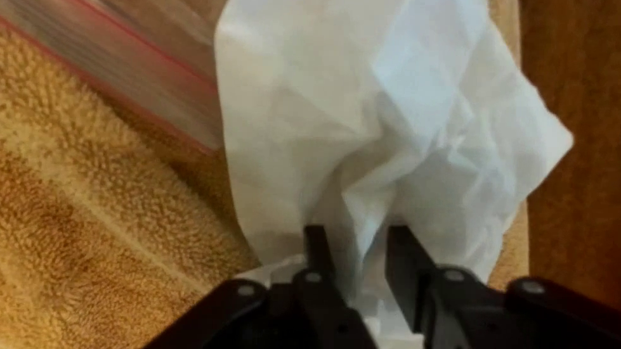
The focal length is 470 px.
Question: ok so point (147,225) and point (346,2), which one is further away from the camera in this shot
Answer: Point (147,225) is further.

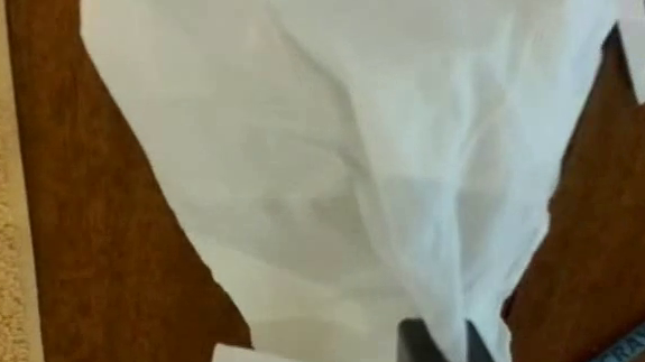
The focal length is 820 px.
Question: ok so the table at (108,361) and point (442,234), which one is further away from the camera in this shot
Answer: The table at (108,361) is further.

